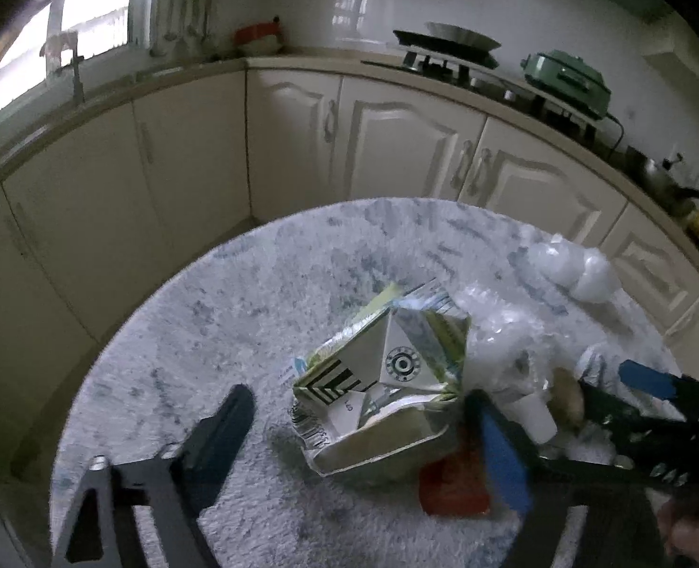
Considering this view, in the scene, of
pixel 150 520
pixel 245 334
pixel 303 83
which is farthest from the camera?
pixel 303 83

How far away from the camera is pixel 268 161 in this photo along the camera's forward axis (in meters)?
1.09

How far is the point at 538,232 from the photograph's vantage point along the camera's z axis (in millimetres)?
333

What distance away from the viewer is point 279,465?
137mm

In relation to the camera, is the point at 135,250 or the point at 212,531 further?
the point at 135,250

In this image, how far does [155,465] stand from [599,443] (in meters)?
0.27

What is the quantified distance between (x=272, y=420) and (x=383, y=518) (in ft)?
0.27

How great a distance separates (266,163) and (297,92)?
34.3cm

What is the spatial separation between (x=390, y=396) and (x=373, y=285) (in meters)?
0.14

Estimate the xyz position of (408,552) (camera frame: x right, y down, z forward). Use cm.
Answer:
(2.9, 13.6, 10.8)

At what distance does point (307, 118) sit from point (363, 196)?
0.33 metres

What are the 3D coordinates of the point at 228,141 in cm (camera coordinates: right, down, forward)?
(-45.2, -54.3, 98.7)

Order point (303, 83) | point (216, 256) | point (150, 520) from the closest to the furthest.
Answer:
point (150, 520)
point (216, 256)
point (303, 83)

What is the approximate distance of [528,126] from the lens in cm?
56.6

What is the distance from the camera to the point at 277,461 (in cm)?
13.9

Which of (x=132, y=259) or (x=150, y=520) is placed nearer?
(x=150, y=520)

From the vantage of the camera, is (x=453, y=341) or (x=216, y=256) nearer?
(x=453, y=341)

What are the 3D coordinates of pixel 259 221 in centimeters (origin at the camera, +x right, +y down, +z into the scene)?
(-41.7, -29.7, 135.2)

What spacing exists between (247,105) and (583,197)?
1.13 meters

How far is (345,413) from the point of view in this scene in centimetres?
10.3

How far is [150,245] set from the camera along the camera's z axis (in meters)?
0.89

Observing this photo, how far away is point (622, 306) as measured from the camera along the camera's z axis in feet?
0.88

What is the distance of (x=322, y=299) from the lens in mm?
220
